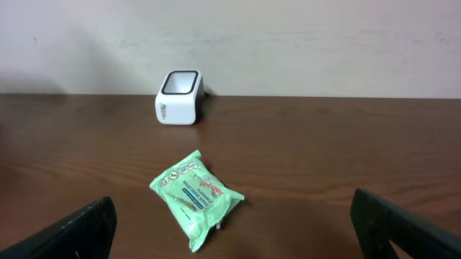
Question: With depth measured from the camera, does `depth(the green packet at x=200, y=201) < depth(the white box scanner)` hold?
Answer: yes

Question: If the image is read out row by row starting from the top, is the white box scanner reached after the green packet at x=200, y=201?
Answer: no

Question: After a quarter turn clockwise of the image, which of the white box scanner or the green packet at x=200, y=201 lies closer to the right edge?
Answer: the white box scanner

